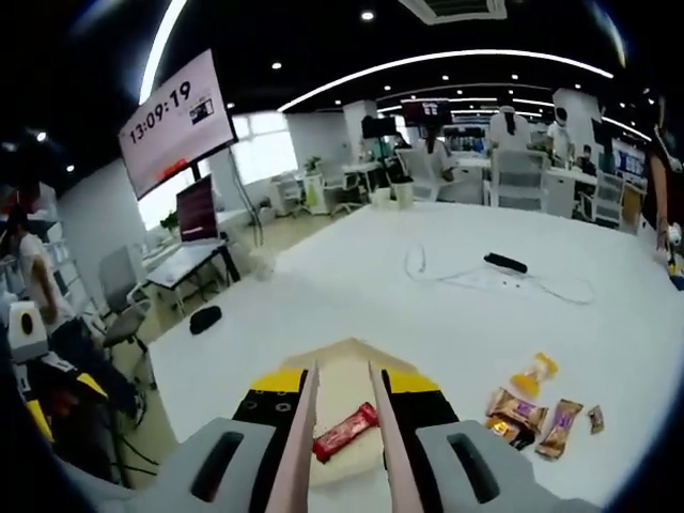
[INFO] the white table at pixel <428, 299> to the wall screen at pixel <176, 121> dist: 87.4 cm
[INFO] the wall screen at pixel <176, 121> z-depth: 45.3 cm
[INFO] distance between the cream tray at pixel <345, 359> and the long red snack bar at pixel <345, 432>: 12.6 cm
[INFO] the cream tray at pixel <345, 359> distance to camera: 32.6 cm
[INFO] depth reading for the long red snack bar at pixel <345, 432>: 21.1 cm
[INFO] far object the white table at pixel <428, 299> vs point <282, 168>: point <282, 168>
